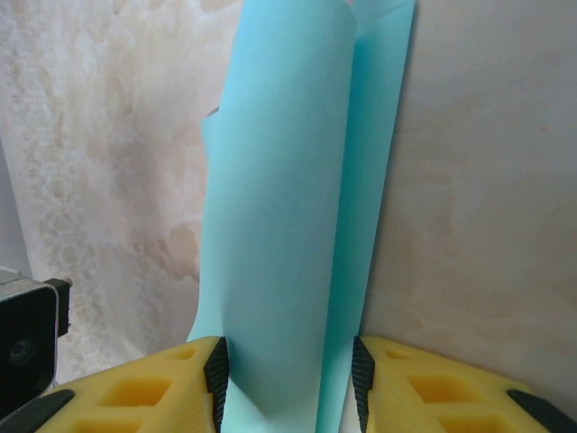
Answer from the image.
Euclidean the paper near x=279, y=226–pixel x=559, y=295 (centimetres) = 5.4
depth at the paper near x=279, y=226 (centimetres) = 8.0
pixel x=559, y=295 vs pixel x=195, y=279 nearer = pixel x=559, y=295
camera depth of pixel x=54, y=255 (centimetres) = 38.7
range pixel x=195, y=279 to pixel x=453, y=294 (centimetres) = 11.2
farther one between pixel x=407, y=295 and pixel x=517, y=185 = pixel x=407, y=295
